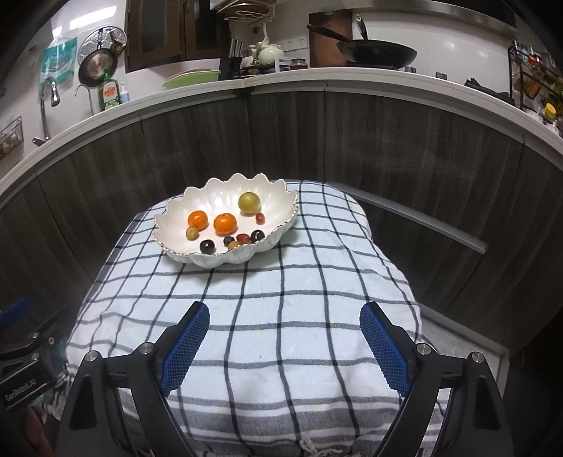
**Question:** Let me know whether the spot at pixel (192, 179) is farther from the camera than 200 centimetres.
A. No
B. Yes
**Answer:** A. No

**Question:** Roughly how far is the spot at pixel (413, 317) from the spot at pixel (228, 237) in the actual scene?
A. 32.9 centimetres
B. 21.8 centimetres
**Answer:** A. 32.9 centimetres

**Question:** Depth order question: does the spot at pixel (105, 229) come after the spot at pixel (413, 317) going away from the camera?
A. No
B. Yes
**Answer:** B. Yes

**Question:** Please tell me the depth of the spot at pixel (420, 333) as seen from the camera.
A. 21.9 centimetres
B. 31.3 centimetres
**Answer:** A. 21.9 centimetres

**Question:** From the spot at pixel (192, 179), how far is the spot at pixel (113, 206)?
A. 16.4 centimetres
B. 4.3 centimetres
C. 8.4 centimetres
D. 32.2 centimetres
**Answer:** D. 32.2 centimetres

**Question:** Compare the spot at pixel (113, 206) with the spot at pixel (311, 396): which one is closer to the camera?
A. the spot at pixel (113, 206)
B. the spot at pixel (311, 396)
**Answer:** B. the spot at pixel (311, 396)

**Question:** How far away from the viewer does the spot at pixel (228, 237) sit?
A. 18.4 centimetres
B. 38.6 centimetres
**Answer:** B. 38.6 centimetres

